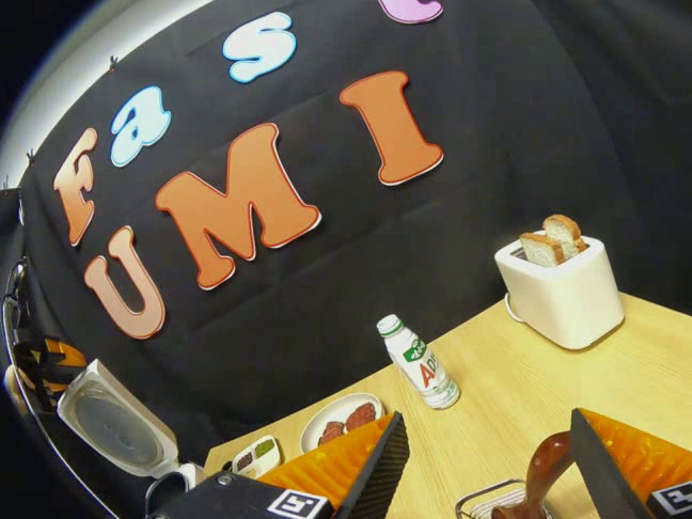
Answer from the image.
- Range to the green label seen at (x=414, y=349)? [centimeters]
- It's roughly 46.8 cm from the lens.
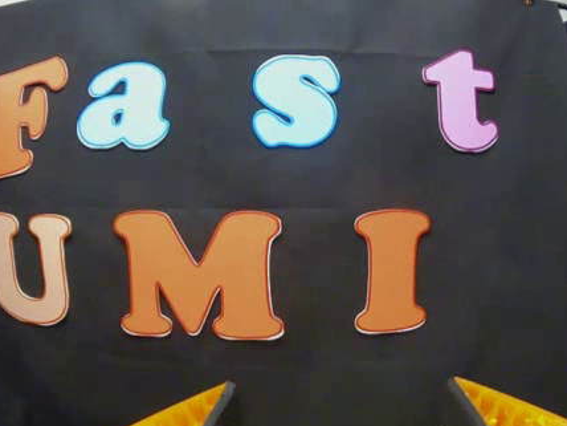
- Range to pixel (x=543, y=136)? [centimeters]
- It's roughly 86.1 cm from the lens.
